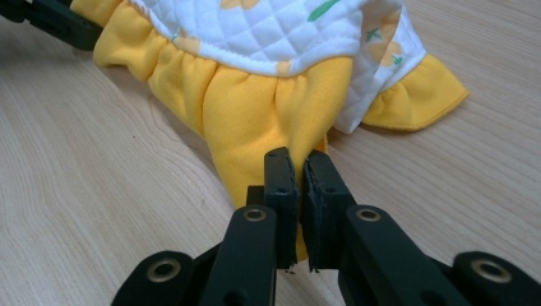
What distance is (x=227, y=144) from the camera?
0.116 m

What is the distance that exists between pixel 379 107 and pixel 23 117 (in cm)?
22.8

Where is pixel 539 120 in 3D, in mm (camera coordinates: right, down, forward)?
(143, -18, 146)

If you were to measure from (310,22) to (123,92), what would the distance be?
14.0 centimetres

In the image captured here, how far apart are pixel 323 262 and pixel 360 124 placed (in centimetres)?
10.0

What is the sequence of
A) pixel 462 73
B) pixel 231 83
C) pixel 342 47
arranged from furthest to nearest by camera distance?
1. pixel 462 73
2. pixel 231 83
3. pixel 342 47

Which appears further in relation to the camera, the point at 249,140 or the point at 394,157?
the point at 394,157

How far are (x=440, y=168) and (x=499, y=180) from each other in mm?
26

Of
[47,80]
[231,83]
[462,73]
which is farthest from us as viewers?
[47,80]

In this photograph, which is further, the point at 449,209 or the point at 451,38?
the point at 451,38

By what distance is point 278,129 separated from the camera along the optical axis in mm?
116

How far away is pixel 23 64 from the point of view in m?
0.216

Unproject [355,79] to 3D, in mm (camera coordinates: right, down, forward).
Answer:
(42, -36, 134)

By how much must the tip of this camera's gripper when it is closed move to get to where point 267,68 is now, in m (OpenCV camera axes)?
(-0.010, -0.048, 0.016)

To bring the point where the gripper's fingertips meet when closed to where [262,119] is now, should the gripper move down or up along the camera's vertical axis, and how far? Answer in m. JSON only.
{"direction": "up", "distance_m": 0.023}

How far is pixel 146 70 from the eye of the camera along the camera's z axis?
172mm

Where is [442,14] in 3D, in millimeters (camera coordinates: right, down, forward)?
(124, -100, 197)

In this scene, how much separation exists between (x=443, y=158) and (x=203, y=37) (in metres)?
0.138

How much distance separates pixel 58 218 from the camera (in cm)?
14.4

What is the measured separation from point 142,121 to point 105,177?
4.0 cm

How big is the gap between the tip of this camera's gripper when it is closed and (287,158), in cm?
1.7

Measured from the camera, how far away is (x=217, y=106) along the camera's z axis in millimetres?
118

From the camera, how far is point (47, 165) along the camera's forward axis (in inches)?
6.41

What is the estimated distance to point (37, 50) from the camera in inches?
8.82

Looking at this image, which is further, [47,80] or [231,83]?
[47,80]

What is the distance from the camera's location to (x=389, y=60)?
14.8 cm

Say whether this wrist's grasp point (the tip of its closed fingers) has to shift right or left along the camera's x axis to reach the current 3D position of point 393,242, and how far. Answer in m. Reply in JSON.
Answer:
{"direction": "right", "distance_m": 0.018}
